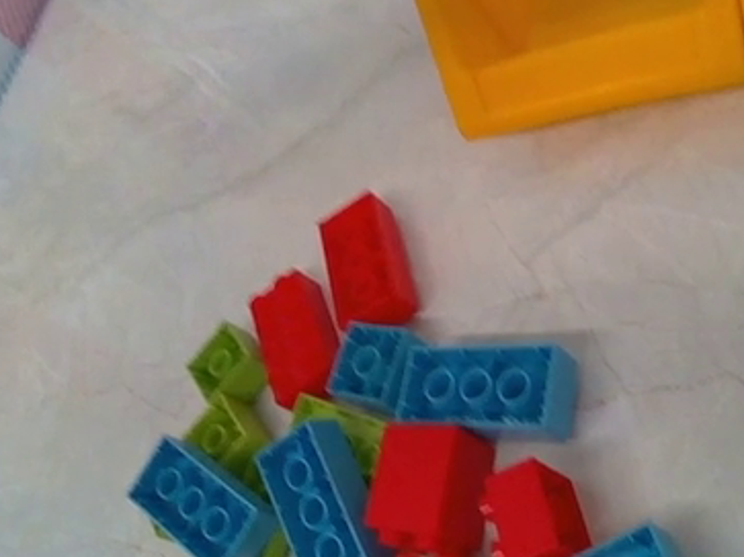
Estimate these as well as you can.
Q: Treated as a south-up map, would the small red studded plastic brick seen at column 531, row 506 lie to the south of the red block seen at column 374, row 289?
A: no
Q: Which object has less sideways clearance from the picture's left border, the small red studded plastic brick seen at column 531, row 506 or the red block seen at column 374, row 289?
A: the red block
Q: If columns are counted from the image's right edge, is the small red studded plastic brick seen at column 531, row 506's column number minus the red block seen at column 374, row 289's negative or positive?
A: negative
